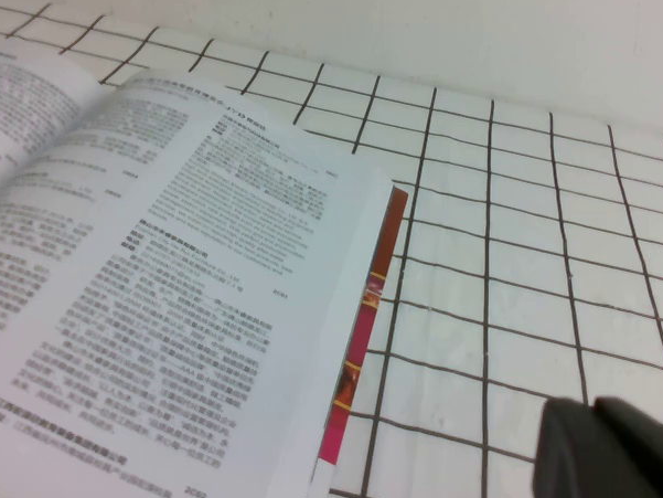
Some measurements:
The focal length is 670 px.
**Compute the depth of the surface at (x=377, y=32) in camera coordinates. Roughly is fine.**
22 inches

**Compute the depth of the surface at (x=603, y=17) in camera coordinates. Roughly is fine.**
21 inches

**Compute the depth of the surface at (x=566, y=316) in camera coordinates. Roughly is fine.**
15 inches

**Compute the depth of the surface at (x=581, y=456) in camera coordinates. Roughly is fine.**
4 inches

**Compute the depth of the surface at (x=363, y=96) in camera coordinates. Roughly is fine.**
22 inches

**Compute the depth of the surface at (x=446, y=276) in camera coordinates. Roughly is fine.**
15 inches

